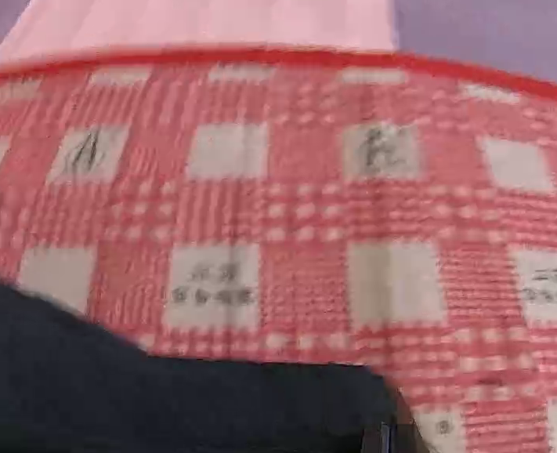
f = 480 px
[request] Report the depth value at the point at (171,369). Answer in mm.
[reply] ~151 millimeters
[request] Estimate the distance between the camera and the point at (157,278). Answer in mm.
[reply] ~182 millimeters
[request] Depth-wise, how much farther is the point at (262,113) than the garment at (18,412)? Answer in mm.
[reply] ~98 millimeters
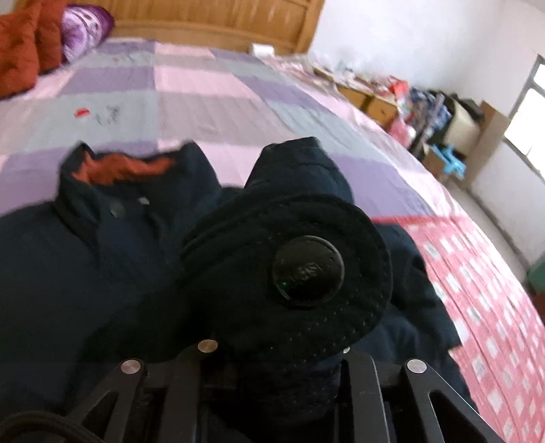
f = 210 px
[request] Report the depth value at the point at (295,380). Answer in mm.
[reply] ~63 millimeters
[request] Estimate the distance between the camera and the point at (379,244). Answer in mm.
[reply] ~73 millimeters
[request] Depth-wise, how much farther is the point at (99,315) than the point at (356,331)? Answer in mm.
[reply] ~31 millimeters
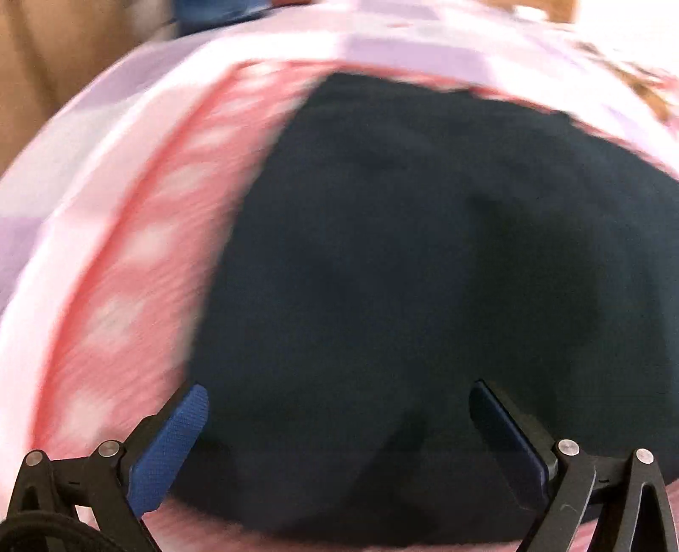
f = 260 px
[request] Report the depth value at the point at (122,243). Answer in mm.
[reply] ~156 millimeters
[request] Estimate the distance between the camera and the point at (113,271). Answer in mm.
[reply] ~146 millimeters
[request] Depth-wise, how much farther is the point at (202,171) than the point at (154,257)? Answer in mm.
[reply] ~32 millimeters
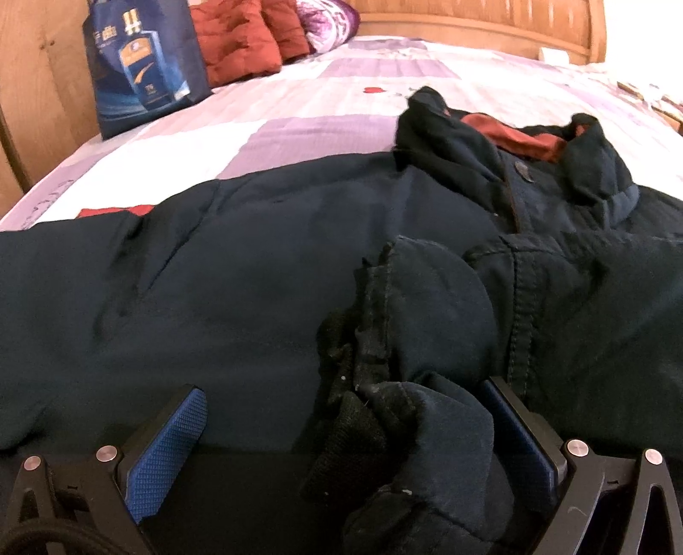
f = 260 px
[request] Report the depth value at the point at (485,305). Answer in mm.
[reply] ~103 millimeters
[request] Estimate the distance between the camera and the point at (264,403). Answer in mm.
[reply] ~98 millimeters
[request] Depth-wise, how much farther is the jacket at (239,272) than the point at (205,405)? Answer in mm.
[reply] ~37 millimeters
